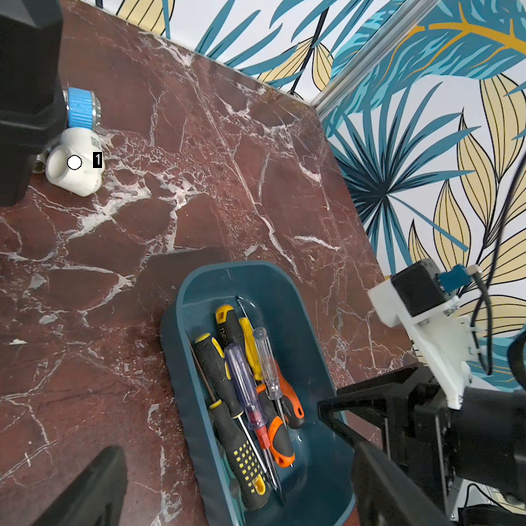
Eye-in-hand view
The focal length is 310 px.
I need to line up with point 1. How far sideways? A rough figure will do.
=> left: 14 centimetres
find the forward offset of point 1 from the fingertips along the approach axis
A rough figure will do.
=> approx. 23 centimetres
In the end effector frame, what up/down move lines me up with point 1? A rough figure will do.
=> up: 5 centimetres
